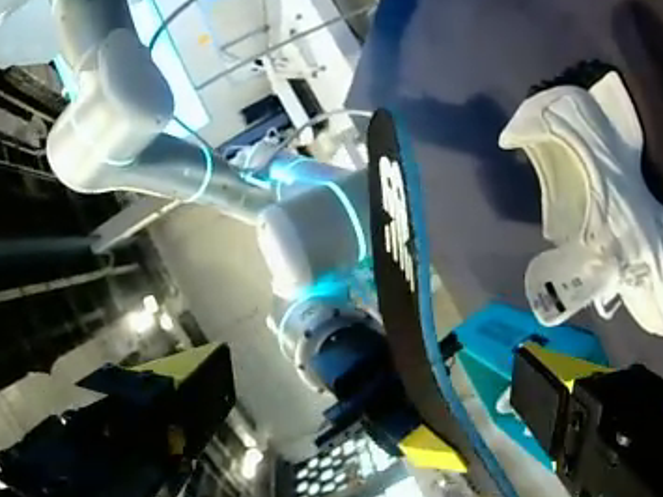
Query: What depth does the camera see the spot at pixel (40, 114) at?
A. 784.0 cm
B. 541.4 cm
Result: B
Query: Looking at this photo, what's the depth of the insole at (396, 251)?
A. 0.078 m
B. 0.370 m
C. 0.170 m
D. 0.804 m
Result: C
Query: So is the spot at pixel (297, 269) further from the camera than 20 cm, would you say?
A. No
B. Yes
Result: B
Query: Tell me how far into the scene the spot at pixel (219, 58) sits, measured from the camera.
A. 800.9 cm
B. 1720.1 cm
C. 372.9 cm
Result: C
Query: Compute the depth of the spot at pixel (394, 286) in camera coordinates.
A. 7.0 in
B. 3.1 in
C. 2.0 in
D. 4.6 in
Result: A
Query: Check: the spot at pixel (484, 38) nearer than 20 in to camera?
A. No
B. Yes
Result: B
